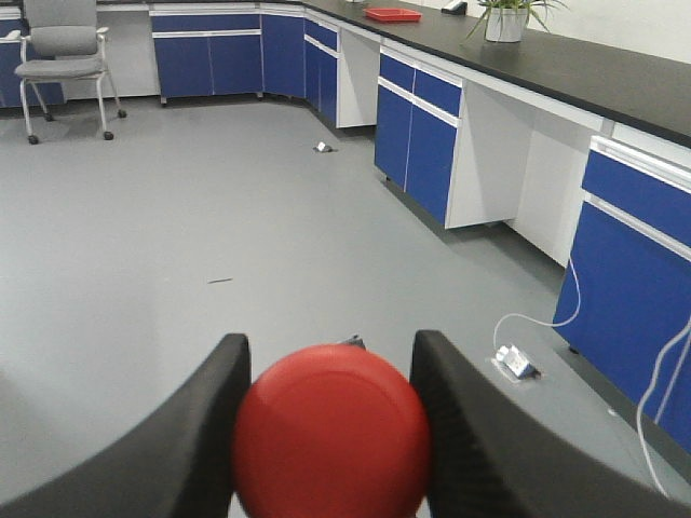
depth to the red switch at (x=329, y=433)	10.0 centimetres
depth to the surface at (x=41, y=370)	156.3 centimetres
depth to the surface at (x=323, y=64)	355.9 centimetres
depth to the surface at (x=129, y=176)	290.7 centimetres
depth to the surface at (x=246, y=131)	363.2 centimetres
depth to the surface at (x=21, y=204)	259.3 centimetres
